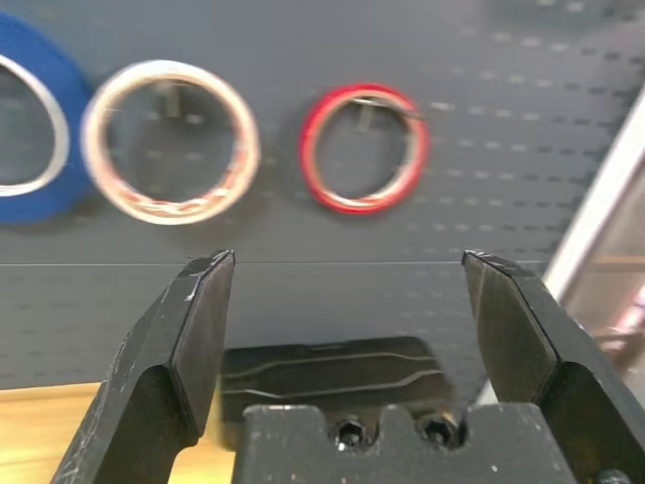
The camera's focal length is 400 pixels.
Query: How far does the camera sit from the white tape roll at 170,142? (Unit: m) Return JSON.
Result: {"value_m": 0.25}
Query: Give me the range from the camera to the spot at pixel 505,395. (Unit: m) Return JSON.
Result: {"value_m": 0.09}
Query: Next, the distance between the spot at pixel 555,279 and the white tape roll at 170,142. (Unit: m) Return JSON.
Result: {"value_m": 0.37}
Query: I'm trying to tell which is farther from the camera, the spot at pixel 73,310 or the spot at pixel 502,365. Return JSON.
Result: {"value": "spot at pixel 73,310"}
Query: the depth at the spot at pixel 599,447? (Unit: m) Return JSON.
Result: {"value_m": 0.07}
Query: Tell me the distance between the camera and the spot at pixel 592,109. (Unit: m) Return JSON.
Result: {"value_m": 0.30}
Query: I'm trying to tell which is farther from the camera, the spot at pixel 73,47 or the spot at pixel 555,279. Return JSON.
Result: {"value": "spot at pixel 555,279"}
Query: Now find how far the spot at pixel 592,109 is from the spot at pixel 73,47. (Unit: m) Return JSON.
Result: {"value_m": 0.35}
